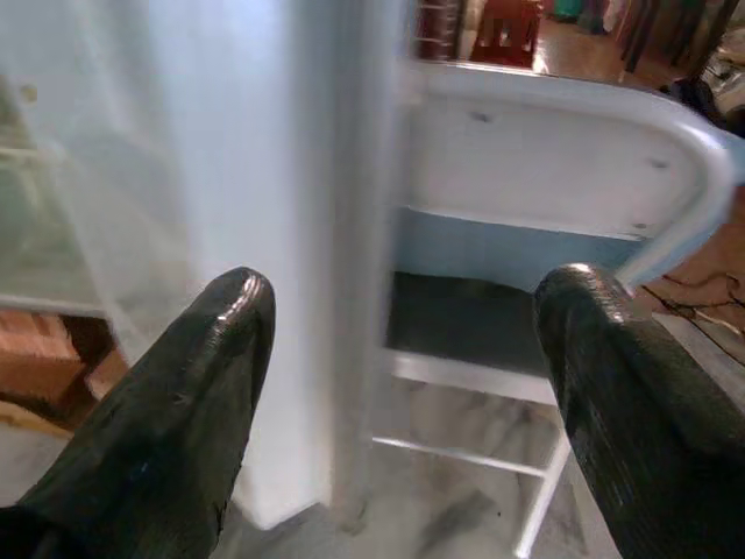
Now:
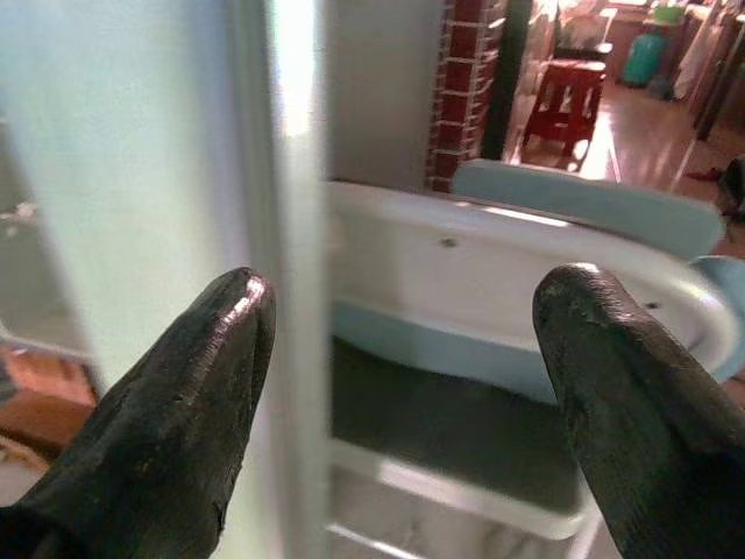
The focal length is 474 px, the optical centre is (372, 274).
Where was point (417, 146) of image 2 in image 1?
hidden
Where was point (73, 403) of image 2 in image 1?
[53, 359]
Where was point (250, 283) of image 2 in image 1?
on the gripper
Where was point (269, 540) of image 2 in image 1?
[330, 418]
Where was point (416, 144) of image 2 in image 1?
hidden
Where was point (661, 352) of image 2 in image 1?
on the gripper
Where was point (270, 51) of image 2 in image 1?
out of view
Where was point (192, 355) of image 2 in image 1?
on the gripper
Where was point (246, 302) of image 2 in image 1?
on the gripper
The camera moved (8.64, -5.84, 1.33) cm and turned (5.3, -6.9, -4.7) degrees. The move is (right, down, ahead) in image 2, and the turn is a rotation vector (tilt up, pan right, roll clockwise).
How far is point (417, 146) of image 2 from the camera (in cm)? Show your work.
Same point in image 1: hidden, so can't triangulate
Estimated depth ≈ 85.9 cm
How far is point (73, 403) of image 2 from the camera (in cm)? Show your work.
Same point in image 1: (53, 359)
Lens distortion: small
Without the rotation = (53, 359) rotated by (-5.3, 6.9, 4.7) degrees = (118, 374)
Shift in x = 118 - 73 = 45 px
Pixels from centre = 118 - 372 = -254 px
Depth = (focal length · move right - pixels from centre · move ahead) / shift = (474 · 8.64 - (-254) · 1.33) / 45 = (4095.36 - (-337.82)) / 45 = 4433.18 / 45 = 98.5 cm
